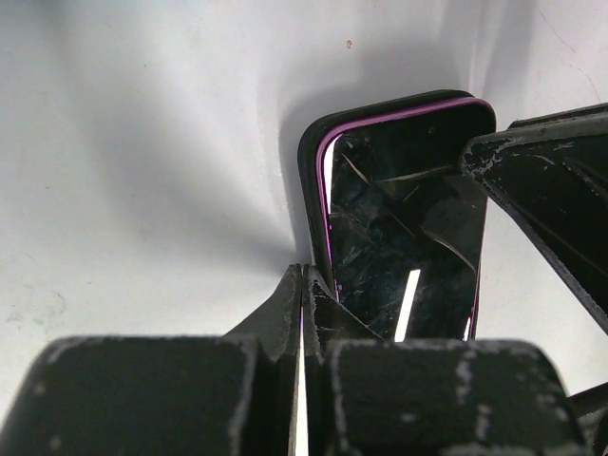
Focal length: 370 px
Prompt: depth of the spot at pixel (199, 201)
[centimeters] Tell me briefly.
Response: The camera sees the spot at pixel (199, 201) at a depth of 13.1 cm.

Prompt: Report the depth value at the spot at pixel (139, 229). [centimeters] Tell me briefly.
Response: From where the picture was taken, the spot at pixel (139, 229) is about 12.7 cm away.

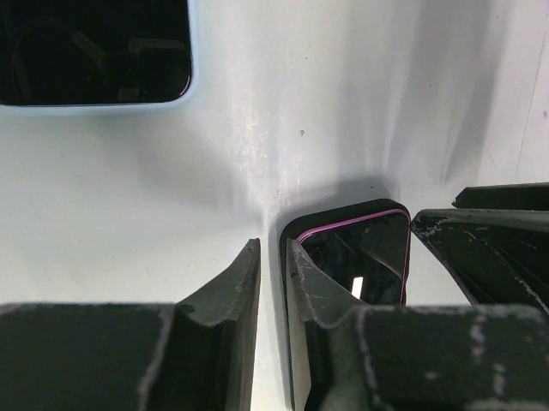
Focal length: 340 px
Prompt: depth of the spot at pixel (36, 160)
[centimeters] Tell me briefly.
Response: The camera sees the spot at pixel (36, 160) at a depth of 12.7 cm.

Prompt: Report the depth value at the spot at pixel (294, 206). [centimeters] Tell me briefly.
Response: From where the picture was taken, the spot at pixel (294, 206) is about 17.4 cm away.

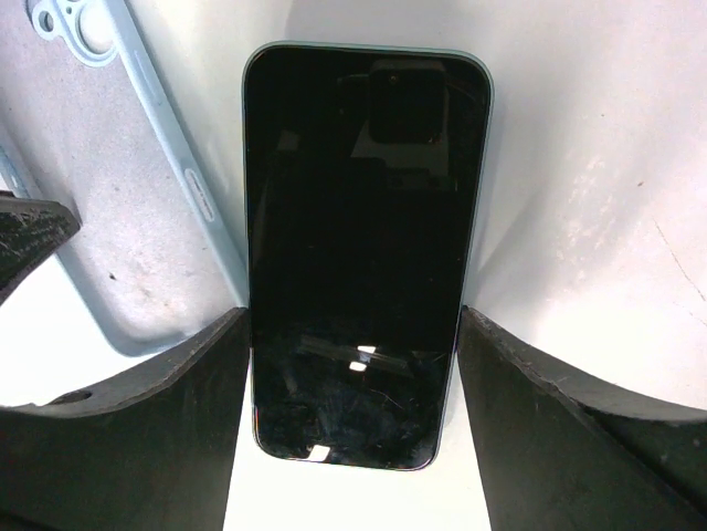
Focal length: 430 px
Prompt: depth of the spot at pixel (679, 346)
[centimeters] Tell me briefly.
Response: The camera sees the spot at pixel (679, 346) at a depth of 14.3 cm.

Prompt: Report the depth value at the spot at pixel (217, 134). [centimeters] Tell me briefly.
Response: From where the picture was taken, the spot at pixel (217, 134) is about 16.0 cm away.

